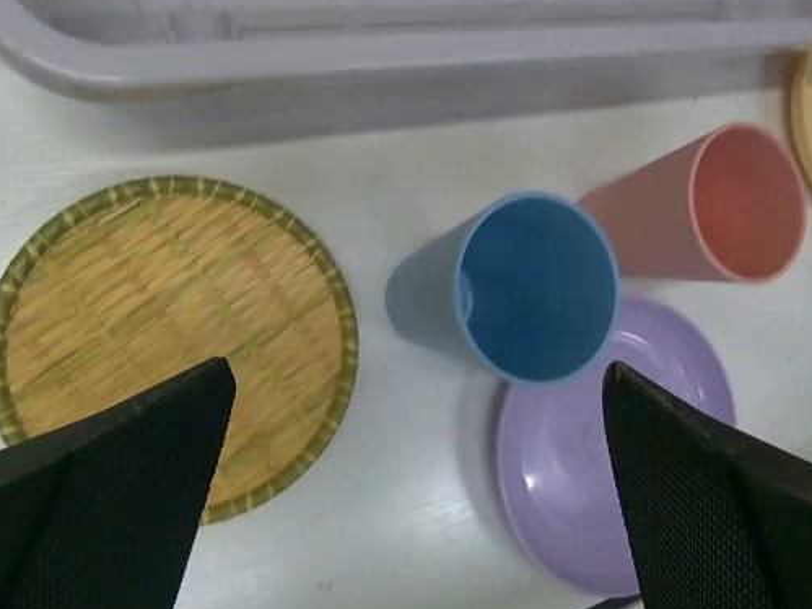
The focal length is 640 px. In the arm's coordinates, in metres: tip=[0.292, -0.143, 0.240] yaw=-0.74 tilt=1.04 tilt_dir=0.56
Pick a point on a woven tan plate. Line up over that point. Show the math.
Woven tan plate: pixel (158, 276)
Where the gripper would land: (264, 363)
Error right in the picture ≈ -0.055 m
Error up in the picture ≈ 0.044 m
Picture right, in the arm's axes = (cos(yaw), sin(yaw)) = (cos(-0.74), sin(-0.74)) = (0.738, -0.674)
Picture up, in the arm's axes = (-sin(yaw), cos(yaw)) = (0.674, 0.738)
Move = error right × picture right + error up × picture up = -0.055 × (0.738, -0.674) + 0.044 × (0.674, 0.738) = (-0.011, 0.070) m
New position = tip + move = (0.292, -0.143) + (-0.011, 0.070) = (0.281, -0.073) m
Distance to move = √((-0.011)² + 0.070²) = 0.071 m
Lined up to begin with (within 0.02 m)? 0.071 ≥ 0.02, so no
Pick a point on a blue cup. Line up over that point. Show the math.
Blue cup: pixel (513, 295)
Where the gripper would land: (264, 363)
Error right in the picture ≈ 0.133 m
Error up in the picture ≈ 0.040 m
Picture right, in the arm's axes = (cos(yaw), sin(yaw)) = (cos(-0.74), sin(-0.74)) = (0.738, -0.674)
Picture up, in the arm's axes = (-sin(yaw), cos(yaw)) = (0.674, 0.738)
Move = error right × picture right + error up × picture up = 0.133 × (0.738, -0.674) + 0.040 × (0.674, 0.738) = (0.125, -0.060) m
New position = tip + move = (0.292, -0.143) + (0.125, -0.060) = (0.417, -0.203) m
Distance to move = √(0.125² + (-0.060)²) = 0.139 m
Lined up to begin with (within 0.02 m)? 0.139 ≥ 0.02, so no
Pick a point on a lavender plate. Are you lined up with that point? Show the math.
Lavender plate: pixel (557, 482)
Where the gripper would land: (264, 363)
Error right in the picture ≈ 0.198 m
Error up in the picture ≈ -0.079 m
Picture right, in the arm's axes = (cos(yaw), sin(yaw)) = (cos(-0.74), sin(-0.74)) = (0.738, -0.674)
Picture up, in the arm's axes = (-sin(yaw), cos(yaw)) = (0.674, 0.738)
Move = error right × picture right + error up × picture up = 0.198 × (0.738, -0.674) + (-0.079) × (0.674, 0.738) = (0.093, -0.192) m
New position = tip + move = (0.292, -0.143) + (0.093, -0.192) = (0.385, -0.335) m
Distance to move = √(0.093² + (-0.192)²) = 0.213 m
Lined up (within 0.02 m)? 0.213 ≥ 0.02, so no
